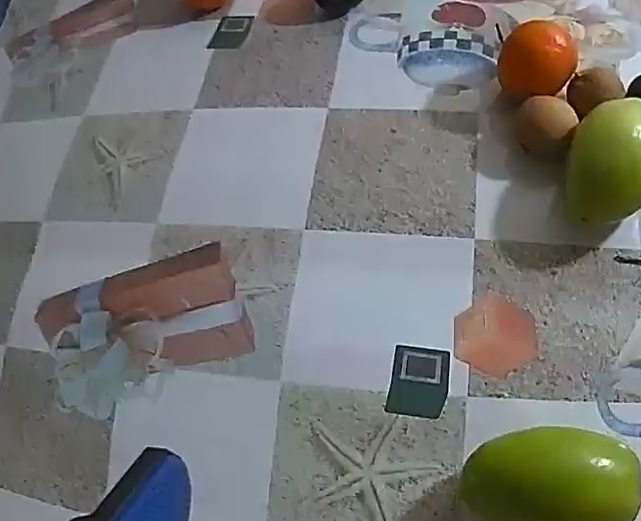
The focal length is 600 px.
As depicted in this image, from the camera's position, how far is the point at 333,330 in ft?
0.703

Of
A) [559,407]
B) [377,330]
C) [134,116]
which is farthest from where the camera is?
[134,116]

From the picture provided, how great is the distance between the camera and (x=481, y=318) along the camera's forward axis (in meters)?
0.205

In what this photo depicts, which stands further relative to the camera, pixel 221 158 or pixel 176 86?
pixel 176 86

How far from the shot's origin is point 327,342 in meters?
0.213

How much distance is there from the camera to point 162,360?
0.222 m

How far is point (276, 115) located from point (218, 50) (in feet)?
0.192

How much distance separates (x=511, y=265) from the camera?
0.212m

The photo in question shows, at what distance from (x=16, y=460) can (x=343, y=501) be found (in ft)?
0.460

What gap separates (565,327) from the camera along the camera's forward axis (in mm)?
197

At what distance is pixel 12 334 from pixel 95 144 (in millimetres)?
99

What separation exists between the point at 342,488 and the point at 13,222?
202 mm

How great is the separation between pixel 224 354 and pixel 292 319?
29mm

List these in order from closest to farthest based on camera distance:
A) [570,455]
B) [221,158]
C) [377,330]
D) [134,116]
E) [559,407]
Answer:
[570,455], [559,407], [377,330], [221,158], [134,116]

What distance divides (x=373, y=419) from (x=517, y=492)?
5.9cm

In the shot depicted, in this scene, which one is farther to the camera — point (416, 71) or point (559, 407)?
point (416, 71)

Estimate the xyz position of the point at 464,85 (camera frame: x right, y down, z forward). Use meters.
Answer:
(0.062, -0.078, 0.250)

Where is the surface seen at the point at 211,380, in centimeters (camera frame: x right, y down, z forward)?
(-4.1, 4.4, 21.5)

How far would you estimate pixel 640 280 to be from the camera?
19.9 cm

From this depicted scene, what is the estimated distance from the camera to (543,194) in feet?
0.726

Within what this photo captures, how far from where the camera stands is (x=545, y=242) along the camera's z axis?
0.698 feet

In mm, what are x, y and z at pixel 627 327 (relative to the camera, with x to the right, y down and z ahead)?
(110, 24, 192)

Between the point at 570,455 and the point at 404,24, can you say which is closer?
the point at 570,455
